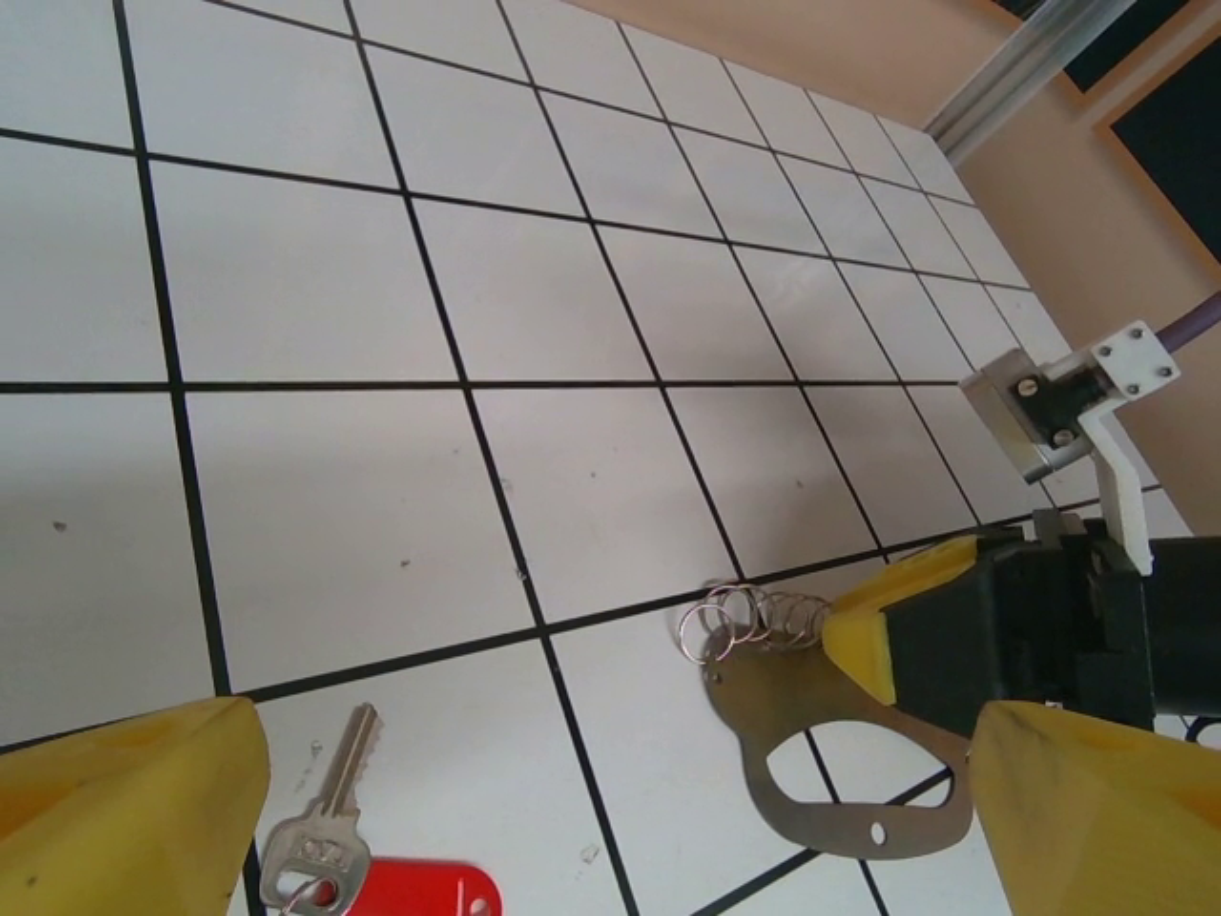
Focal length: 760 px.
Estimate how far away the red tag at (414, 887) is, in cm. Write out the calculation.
Actual span ~ 3.6 cm
Endpoints: (363, 887), (495, 887)
Span in pixels = 495 - 363 = 132 px
Depth = focal length * actual span / span in pixels = 760 * 3.6 / 132 = 20.7 cm
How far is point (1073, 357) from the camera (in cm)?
23.2
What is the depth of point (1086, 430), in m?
0.23
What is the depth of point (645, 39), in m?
0.53
